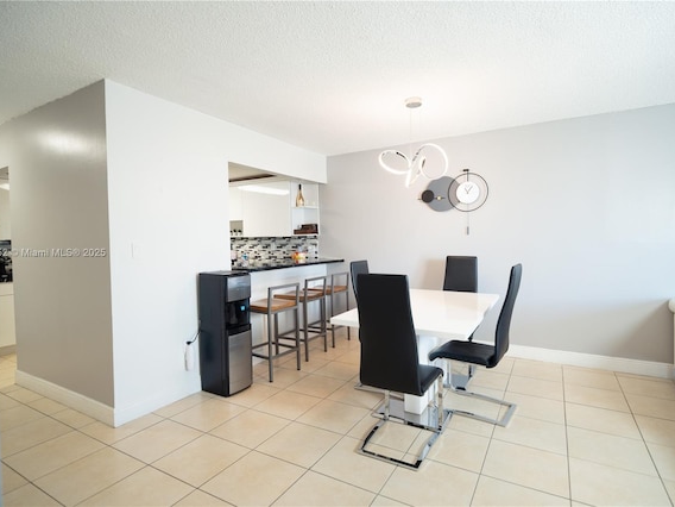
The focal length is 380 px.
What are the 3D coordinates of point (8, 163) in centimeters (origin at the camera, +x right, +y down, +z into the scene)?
(-297, -81, 338)

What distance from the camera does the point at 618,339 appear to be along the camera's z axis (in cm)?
359

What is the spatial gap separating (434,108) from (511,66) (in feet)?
2.88

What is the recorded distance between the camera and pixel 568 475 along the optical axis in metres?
2.03

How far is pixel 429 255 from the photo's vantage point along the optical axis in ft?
14.7

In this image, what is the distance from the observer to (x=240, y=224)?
17.5 feet

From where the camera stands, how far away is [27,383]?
3339 millimetres

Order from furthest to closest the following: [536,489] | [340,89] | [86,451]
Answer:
[340,89]
[86,451]
[536,489]

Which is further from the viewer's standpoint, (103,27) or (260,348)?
(260,348)

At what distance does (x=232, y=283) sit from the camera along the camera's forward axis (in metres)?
3.09

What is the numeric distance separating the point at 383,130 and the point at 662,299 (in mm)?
3029

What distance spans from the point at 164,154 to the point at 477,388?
10.5 feet

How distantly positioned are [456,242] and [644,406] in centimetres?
215

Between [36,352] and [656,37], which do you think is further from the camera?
[36,352]

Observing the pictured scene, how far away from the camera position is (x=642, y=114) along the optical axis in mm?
3438

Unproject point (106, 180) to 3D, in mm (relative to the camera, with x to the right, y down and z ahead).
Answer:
(-1603, -506, 2599)

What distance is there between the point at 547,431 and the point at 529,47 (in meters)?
2.42

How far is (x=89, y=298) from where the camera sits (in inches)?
109

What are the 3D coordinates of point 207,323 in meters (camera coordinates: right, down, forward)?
(-1.10, 0.59, 3.18)

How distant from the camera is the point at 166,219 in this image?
9.77 feet

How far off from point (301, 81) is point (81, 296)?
2.28 metres

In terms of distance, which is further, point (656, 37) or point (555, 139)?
point (555, 139)

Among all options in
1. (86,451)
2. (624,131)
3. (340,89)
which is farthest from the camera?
(624,131)
